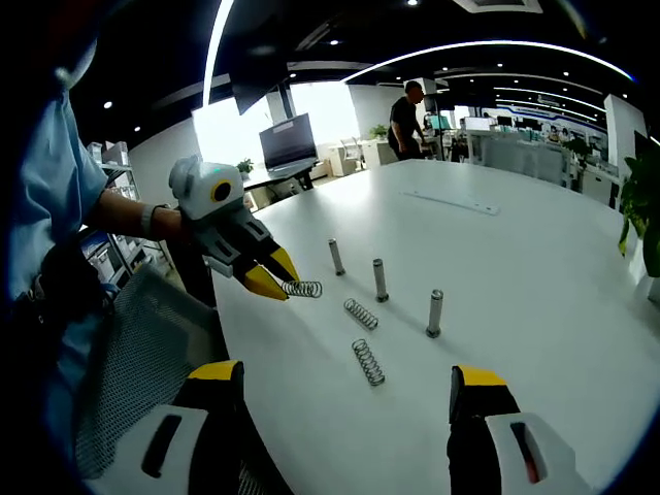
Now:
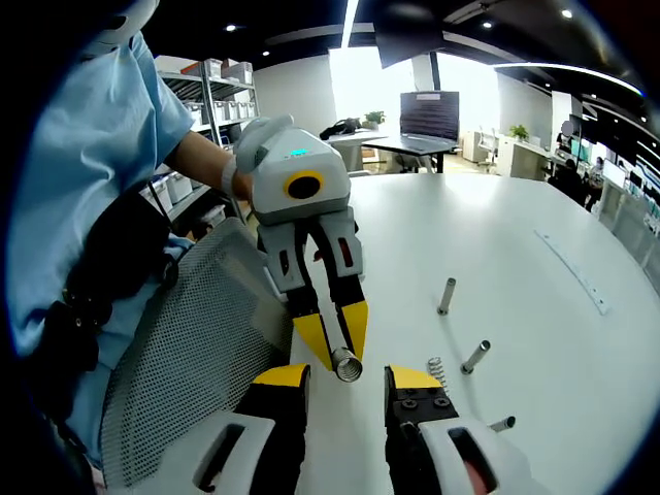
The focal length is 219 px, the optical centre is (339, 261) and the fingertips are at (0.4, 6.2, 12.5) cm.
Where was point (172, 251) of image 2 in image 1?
[106, 292]
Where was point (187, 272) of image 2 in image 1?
[122, 310]
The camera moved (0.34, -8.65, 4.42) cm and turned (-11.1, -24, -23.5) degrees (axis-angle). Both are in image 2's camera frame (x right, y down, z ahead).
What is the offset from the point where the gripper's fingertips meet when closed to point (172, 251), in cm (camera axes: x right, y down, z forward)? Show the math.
Match in image 1: (106, 292)
Lens distortion: too large to triangulate
Depth by eye ≈ 19.4 cm
Right of the camera ≈ -18.8 cm
Down from the camera ≈ -1.2 cm
Offset = (right, down, depth) − fingertips = (-18.8, -1.2, 19.4) − (0.4, 6.2, 12.5) = (-19.2, -7.4, 6.9) cm
If I closed now, would that point be between the fingertips? no
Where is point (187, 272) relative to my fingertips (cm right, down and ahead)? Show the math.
Match in image 1: (122, 310)
Lens distortion: too large to triangulate
Depth by eye ≈ 21.0 cm
Right of the camera ≈ -17.7 cm
Down from the camera ≈ 1.3 cm
Offset = (right, down, depth) − fingertips = (-17.7, 1.3, 21.0) − (0.4, 6.2, 12.5) = (-18.1, -4.9, 8.5) cm
If I closed now, would that point be between the fingertips? no
